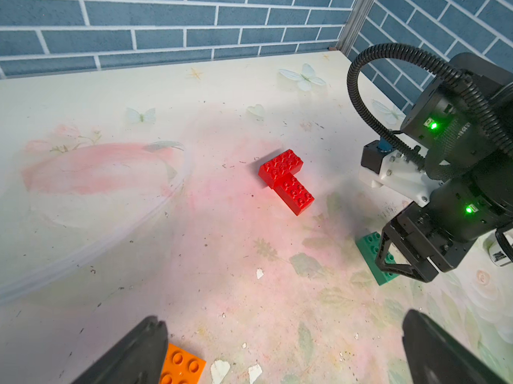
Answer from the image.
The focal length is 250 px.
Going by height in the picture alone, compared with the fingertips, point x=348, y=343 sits lower.
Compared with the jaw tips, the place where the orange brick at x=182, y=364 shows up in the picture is lower.
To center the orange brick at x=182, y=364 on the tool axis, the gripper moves 91 millimetres left and 154 millimetres down.
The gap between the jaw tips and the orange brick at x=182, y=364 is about 191 millimetres.
